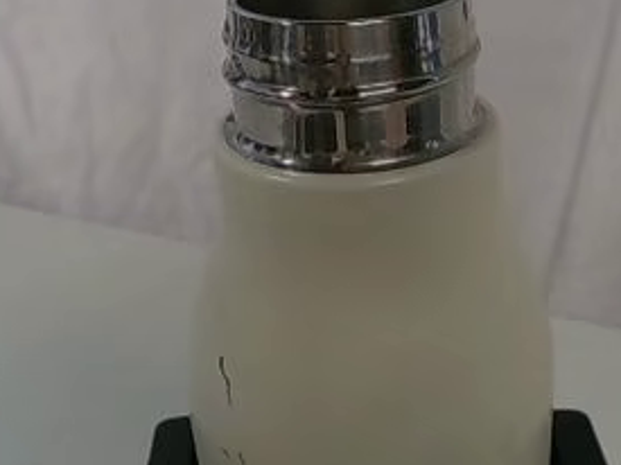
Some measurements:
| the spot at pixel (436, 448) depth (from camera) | 0.145 m |
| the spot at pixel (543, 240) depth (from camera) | 0.522 m |
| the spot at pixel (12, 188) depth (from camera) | 0.688 m |
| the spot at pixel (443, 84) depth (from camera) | 0.130 m |
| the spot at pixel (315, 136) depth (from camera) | 0.130 m |
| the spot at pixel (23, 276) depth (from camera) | 0.511 m |
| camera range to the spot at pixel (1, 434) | 0.398 m |
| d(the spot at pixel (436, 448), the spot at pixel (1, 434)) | 0.302 m |
